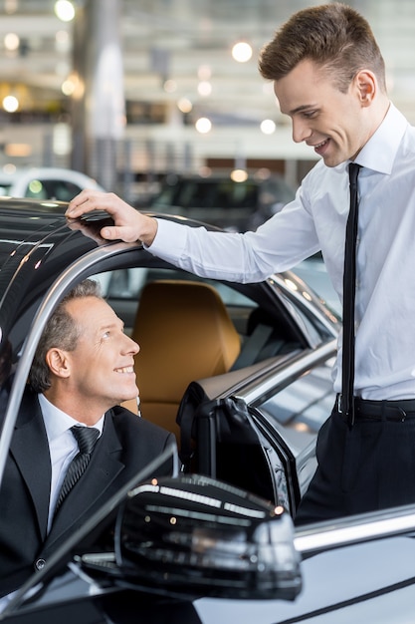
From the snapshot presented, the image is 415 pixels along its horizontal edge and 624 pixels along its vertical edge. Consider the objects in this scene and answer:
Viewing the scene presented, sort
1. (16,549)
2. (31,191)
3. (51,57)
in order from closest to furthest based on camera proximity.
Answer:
(16,549)
(31,191)
(51,57)

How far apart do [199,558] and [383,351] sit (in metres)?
0.97

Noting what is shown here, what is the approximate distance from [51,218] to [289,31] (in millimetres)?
635

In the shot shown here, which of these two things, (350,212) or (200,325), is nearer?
(350,212)

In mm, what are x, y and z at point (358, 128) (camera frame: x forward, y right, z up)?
(2172, 313, 380)

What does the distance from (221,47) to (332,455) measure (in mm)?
26743

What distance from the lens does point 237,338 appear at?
320cm

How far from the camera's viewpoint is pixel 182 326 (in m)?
3.12

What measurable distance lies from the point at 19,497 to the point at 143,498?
715 millimetres

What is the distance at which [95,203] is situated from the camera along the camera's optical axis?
7.52ft

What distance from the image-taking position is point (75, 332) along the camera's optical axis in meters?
2.36

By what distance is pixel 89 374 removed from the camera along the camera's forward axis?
2.36m

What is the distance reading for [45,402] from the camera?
2350 mm

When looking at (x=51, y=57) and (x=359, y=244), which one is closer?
(x=359, y=244)

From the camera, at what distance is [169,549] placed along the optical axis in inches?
55.3

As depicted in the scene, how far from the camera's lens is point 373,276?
2248 millimetres

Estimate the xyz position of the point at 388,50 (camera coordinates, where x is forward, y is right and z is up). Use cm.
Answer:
(2759, 476, 687)

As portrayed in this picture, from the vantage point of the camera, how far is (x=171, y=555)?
1400mm

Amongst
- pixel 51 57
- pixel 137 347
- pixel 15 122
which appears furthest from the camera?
pixel 15 122

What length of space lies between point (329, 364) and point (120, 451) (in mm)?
956

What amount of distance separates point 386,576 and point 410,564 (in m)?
0.07

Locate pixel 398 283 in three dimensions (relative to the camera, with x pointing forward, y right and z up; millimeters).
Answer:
(2182, 397, 59)

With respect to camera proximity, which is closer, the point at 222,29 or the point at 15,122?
the point at 222,29
